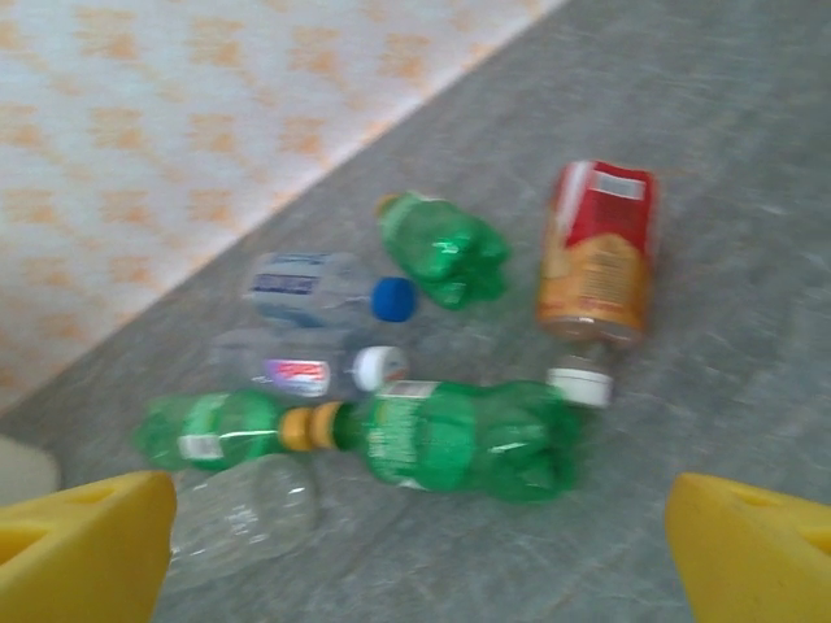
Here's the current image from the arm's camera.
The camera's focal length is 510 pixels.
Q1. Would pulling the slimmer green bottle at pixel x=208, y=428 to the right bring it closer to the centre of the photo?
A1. Yes.

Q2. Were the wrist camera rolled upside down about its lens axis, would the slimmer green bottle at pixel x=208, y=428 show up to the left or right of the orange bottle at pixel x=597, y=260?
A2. Right.

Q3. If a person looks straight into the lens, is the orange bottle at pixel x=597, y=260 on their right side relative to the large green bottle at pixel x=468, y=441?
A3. No.

